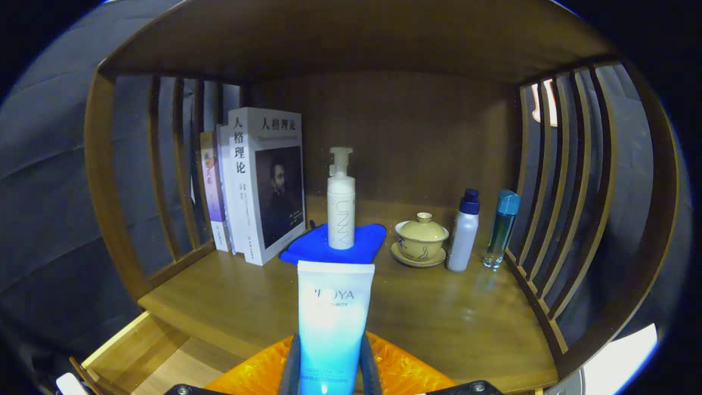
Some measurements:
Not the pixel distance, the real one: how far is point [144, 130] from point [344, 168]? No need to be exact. roughly 31cm
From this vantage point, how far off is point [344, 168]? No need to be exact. roughly 38cm
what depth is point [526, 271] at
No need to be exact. roughly 29cm
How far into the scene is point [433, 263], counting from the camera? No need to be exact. roughly 34cm
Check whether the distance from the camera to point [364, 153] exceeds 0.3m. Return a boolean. true
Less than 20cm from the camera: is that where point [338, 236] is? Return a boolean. false
